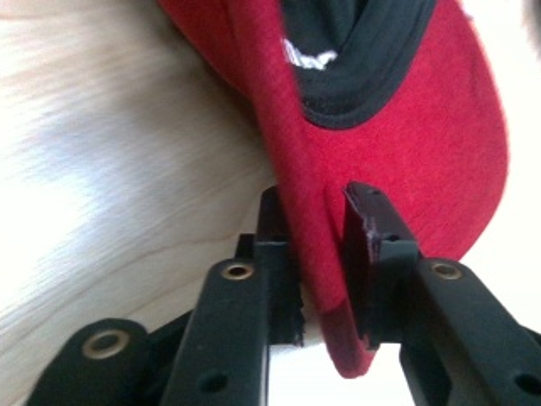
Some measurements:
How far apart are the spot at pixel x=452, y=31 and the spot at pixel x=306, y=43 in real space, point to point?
~94 mm
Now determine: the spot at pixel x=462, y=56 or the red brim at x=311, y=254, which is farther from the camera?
The spot at pixel x=462, y=56
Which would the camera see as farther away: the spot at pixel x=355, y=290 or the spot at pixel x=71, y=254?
The spot at pixel x=71, y=254
